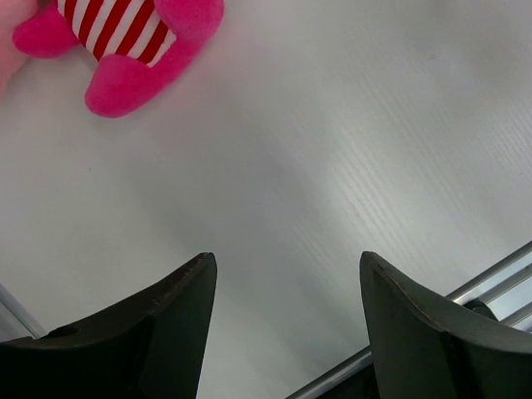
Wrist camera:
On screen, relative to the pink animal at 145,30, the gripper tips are lower.
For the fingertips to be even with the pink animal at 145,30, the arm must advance 15.0 cm.
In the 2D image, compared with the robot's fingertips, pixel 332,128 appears higher.
